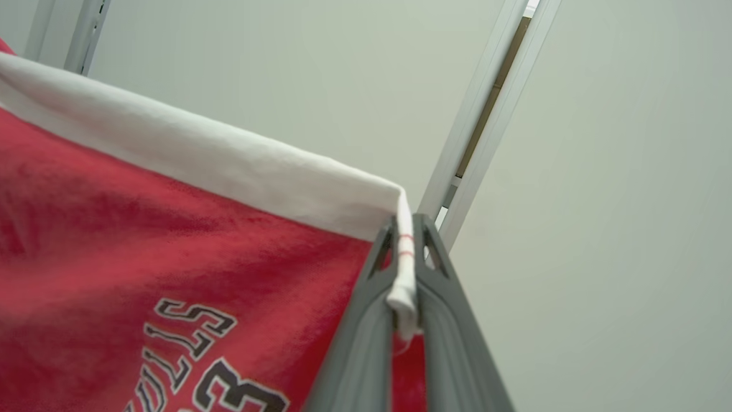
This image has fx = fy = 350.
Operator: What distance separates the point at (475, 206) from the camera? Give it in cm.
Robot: Approximately 59.3 cm
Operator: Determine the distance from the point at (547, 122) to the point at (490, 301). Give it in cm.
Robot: Approximately 31.1 cm
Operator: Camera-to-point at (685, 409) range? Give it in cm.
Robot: Approximately 46.8 cm
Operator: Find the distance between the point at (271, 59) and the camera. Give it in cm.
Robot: Approximately 75.1 cm
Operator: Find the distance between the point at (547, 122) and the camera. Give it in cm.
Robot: Approximately 55.5 cm
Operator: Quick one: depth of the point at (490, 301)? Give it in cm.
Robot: Approximately 58.0 cm
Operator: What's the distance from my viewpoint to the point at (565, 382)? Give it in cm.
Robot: Approximately 53.3 cm
